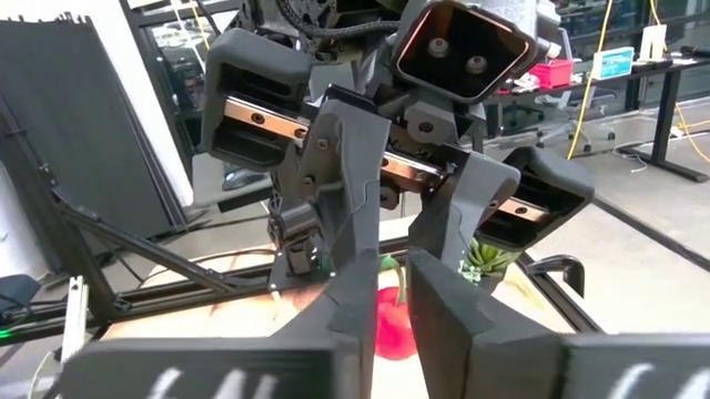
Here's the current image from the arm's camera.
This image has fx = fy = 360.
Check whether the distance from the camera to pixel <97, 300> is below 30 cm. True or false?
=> false
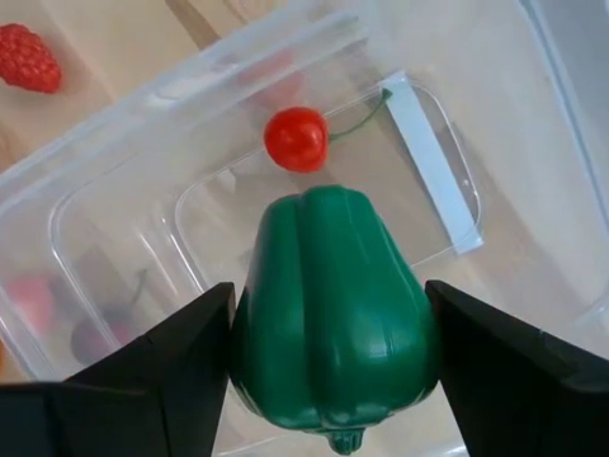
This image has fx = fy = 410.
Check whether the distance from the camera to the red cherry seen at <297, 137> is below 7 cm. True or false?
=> false
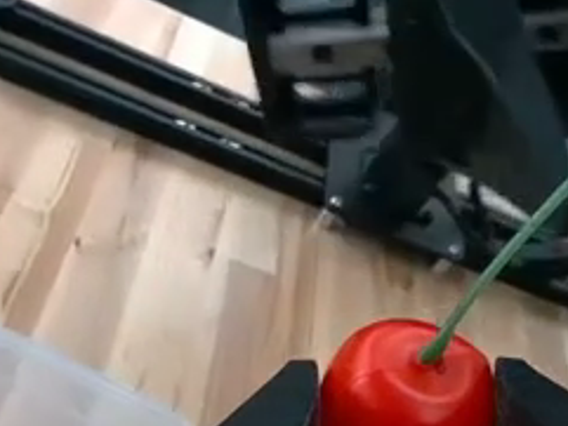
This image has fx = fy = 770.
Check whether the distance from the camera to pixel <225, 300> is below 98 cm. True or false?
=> true
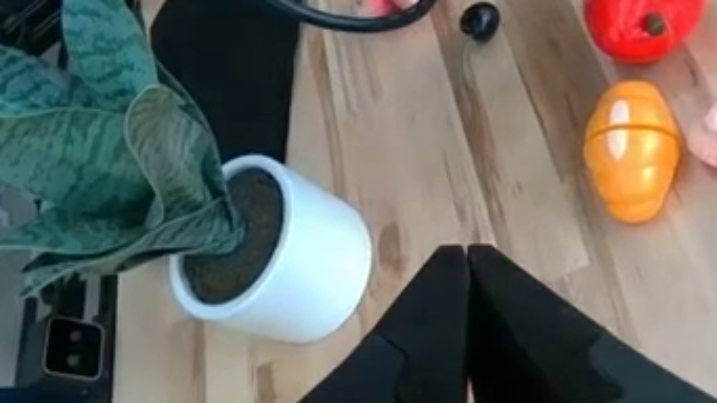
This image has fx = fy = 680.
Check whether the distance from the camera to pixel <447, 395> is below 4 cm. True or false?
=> false
